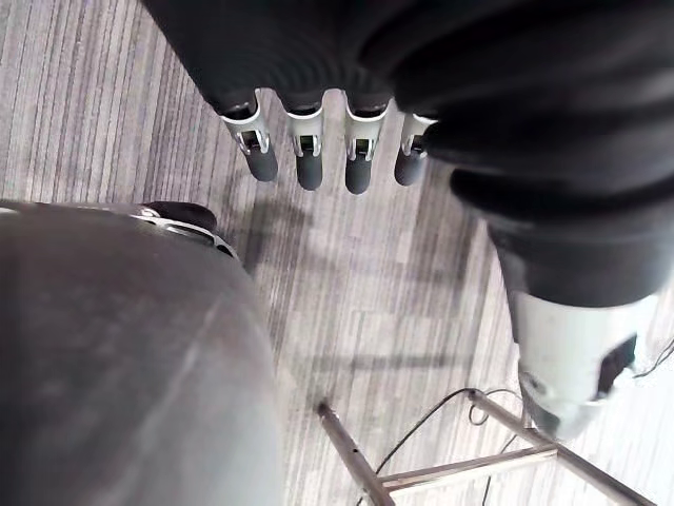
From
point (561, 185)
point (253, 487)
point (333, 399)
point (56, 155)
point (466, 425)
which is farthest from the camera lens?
point (466, 425)

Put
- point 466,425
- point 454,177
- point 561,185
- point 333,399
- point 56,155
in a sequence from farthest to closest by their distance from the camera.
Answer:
point 466,425 > point 333,399 > point 56,155 > point 454,177 > point 561,185

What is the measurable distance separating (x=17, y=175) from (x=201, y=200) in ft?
0.81

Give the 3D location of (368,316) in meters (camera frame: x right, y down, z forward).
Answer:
(0.045, 0.114, 0.678)

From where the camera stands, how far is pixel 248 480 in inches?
4.49

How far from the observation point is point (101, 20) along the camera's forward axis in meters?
0.47

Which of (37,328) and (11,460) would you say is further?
(37,328)

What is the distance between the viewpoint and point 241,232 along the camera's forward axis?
0.57 m

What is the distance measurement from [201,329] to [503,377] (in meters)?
0.89

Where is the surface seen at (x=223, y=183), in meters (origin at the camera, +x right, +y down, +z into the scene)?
(-0.212, -0.137, 0.551)

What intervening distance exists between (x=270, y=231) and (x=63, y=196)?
308mm

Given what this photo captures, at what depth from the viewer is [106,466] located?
0.08 metres

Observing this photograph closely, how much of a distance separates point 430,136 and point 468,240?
723mm

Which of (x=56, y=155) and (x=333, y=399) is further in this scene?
(x=333, y=399)

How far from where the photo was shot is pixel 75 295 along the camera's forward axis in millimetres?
111

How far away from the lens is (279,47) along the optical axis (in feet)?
0.23

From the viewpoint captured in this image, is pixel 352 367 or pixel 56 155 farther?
pixel 352 367

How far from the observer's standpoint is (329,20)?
60 millimetres

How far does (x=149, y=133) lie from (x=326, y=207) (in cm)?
31.2

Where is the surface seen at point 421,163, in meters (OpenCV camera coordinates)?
(0.038, -0.050, 0.161)

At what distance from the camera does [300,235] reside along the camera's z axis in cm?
60.7

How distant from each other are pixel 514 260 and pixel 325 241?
55.7 cm

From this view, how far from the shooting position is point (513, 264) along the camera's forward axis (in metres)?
0.08
